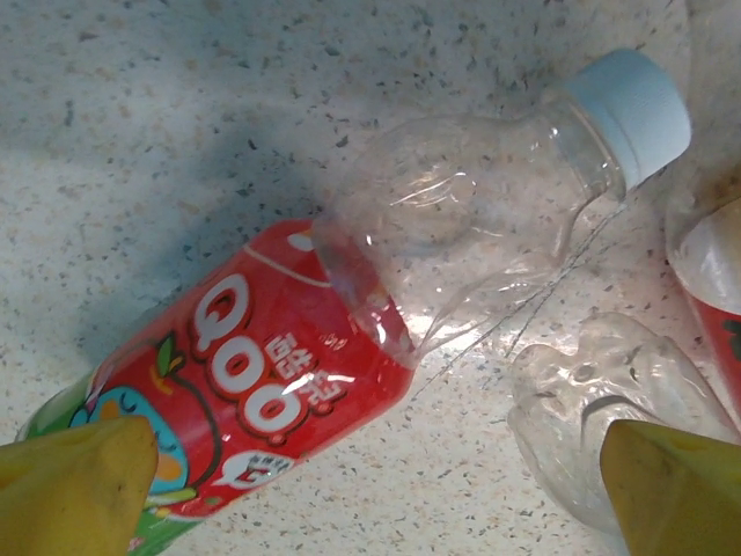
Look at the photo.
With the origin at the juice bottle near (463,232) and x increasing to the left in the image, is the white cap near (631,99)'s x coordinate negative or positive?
Negative
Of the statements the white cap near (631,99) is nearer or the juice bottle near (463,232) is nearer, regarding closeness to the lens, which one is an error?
The juice bottle is nearer
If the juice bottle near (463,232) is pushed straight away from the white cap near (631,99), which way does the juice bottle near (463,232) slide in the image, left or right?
Left
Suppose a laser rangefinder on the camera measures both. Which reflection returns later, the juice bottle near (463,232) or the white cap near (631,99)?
The juice bottle
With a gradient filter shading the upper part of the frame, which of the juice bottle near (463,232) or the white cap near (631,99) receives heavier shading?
The white cap
